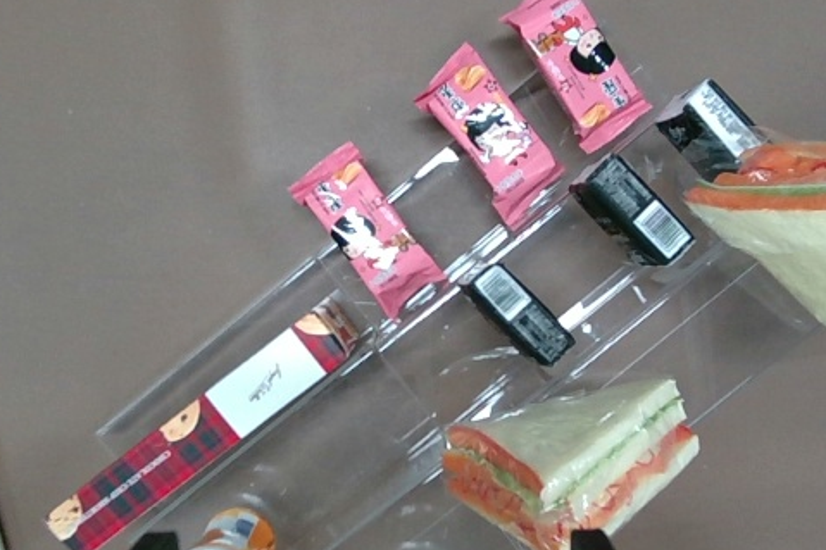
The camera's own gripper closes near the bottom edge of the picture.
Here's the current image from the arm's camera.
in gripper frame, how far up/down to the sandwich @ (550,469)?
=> It's 0.040 meters down.
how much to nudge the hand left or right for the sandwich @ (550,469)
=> Just about 0.068 meters right.
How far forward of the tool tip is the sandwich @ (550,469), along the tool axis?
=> 0.147 meters ahead.
